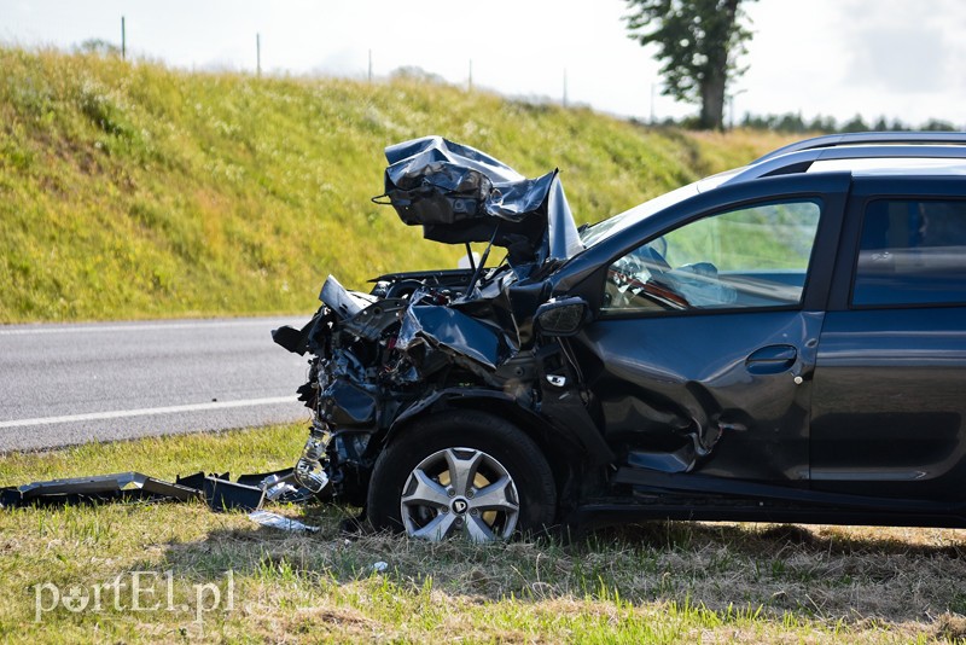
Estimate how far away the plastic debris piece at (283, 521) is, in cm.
1087.1
